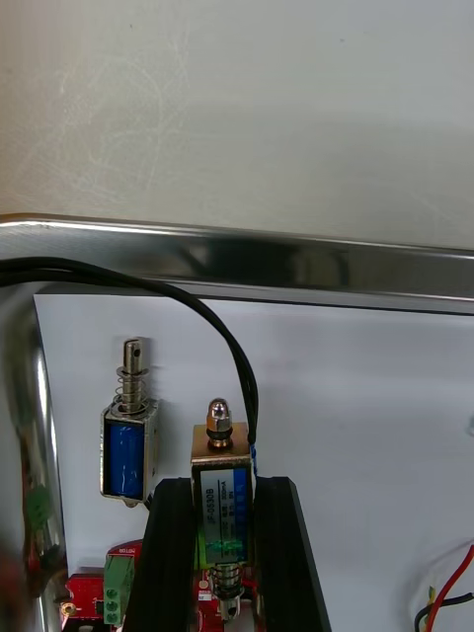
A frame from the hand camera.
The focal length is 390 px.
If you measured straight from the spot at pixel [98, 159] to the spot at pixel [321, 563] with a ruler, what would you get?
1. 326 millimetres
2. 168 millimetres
2. 168 millimetres
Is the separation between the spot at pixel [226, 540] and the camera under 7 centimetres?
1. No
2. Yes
1. No
